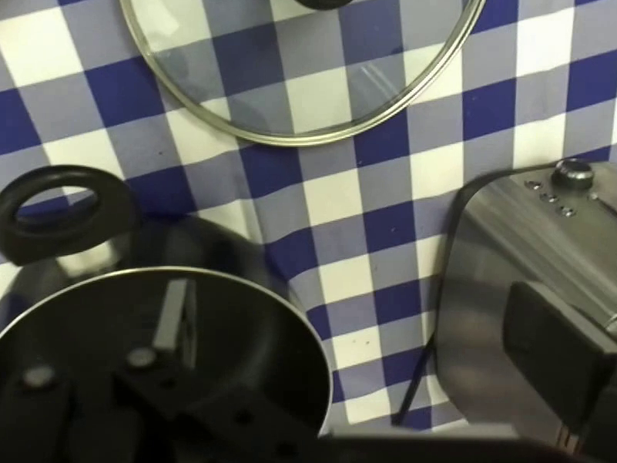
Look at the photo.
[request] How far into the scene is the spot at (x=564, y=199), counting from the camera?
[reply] 432 mm
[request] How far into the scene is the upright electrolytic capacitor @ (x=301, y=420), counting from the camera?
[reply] not in frame
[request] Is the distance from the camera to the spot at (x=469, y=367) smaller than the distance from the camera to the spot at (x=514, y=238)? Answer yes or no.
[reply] no
